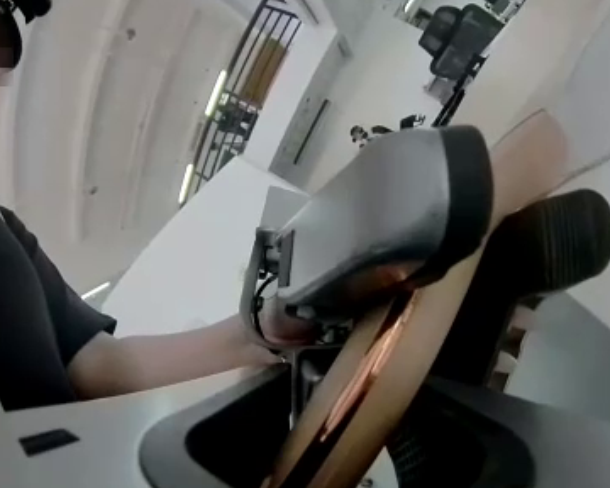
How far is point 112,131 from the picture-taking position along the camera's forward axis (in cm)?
463.0

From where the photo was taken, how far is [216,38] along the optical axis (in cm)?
509.7

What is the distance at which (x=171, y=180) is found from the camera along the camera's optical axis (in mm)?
7072

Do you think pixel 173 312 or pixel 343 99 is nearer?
pixel 173 312

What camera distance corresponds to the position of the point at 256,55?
324.2cm

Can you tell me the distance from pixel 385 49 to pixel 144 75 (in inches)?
187.63

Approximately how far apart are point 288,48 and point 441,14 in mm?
2704

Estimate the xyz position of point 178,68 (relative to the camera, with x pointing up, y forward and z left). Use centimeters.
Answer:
(394.0, 496.3, 296.6)

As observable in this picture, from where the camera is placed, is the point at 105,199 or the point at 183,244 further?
the point at 105,199

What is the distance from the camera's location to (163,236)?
2.64 metres

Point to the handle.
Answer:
[354, 417]

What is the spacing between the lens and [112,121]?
449.3 cm

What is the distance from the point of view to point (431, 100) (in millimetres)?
3532

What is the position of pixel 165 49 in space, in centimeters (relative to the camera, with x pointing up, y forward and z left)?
(401.7, 436.9, 304.4)

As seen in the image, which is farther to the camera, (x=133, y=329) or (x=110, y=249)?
(x=110, y=249)

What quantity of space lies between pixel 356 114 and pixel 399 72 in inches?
39.82

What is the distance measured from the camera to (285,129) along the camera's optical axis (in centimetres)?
331.1

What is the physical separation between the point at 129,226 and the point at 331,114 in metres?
6.07
